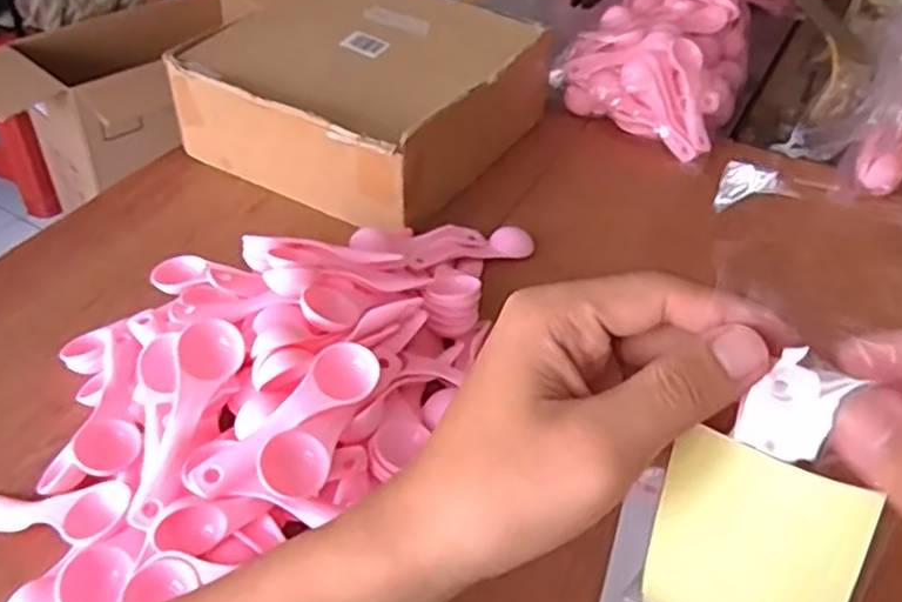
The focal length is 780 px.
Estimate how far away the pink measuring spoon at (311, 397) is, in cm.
40.4
